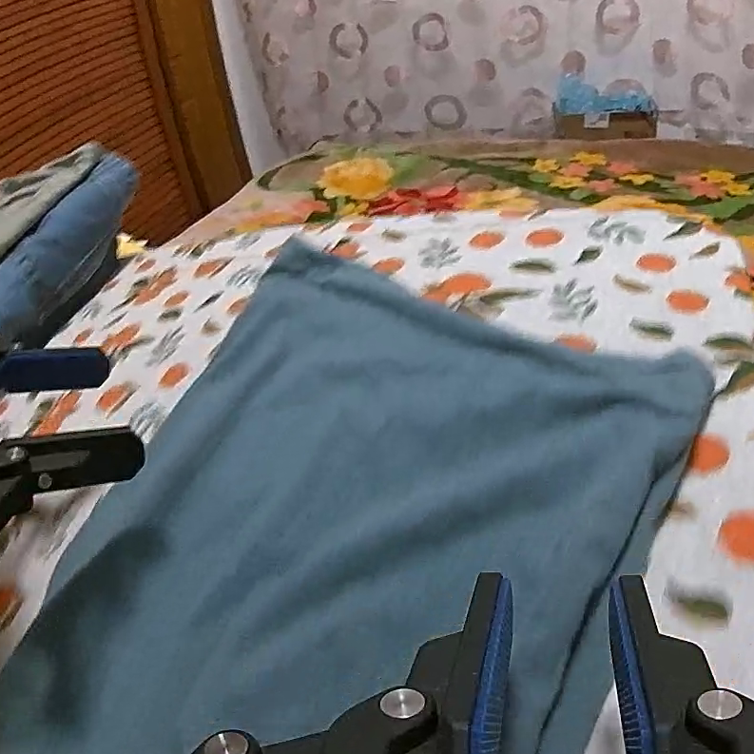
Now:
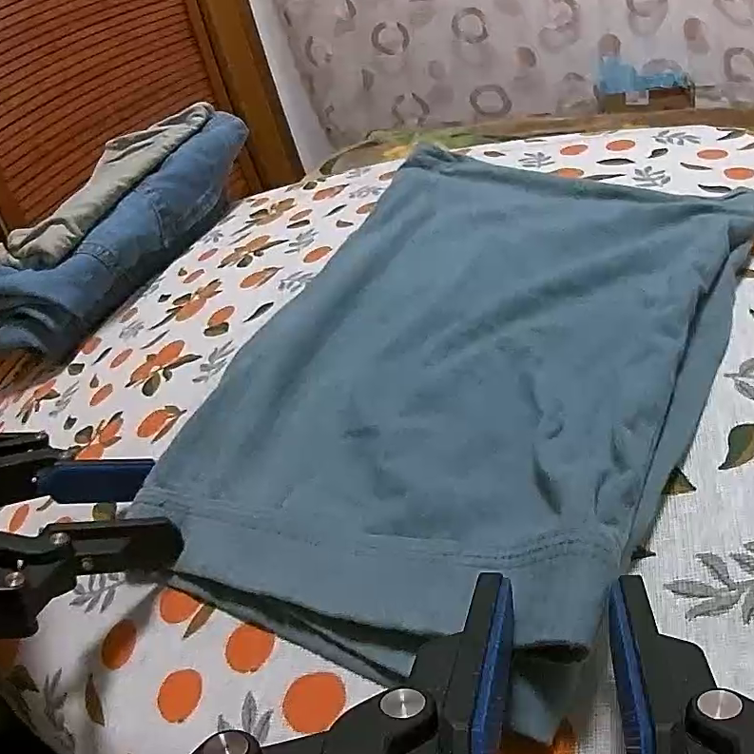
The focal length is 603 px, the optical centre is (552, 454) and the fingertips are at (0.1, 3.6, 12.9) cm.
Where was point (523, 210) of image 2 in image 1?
[393, 369]
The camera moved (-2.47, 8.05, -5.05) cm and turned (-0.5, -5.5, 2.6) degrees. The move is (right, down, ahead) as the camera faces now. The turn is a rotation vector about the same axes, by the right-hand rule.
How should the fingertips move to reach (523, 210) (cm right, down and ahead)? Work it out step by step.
Same point in image 1: (393, 369)
Lens distortion: too large to triangulate
Estimated depth ≈ 26.2 cm
Right of the camera ≈ -1.4 cm
Down from the camera ≈ -11.3 cm
Offset = (right, down, depth) - fingertips = (-1.4, -11.3, 26.2) - (0.1, 3.6, 12.9) = (-1.5, -14.9, 13.3) cm
Would closing now pinch that exact spot? no
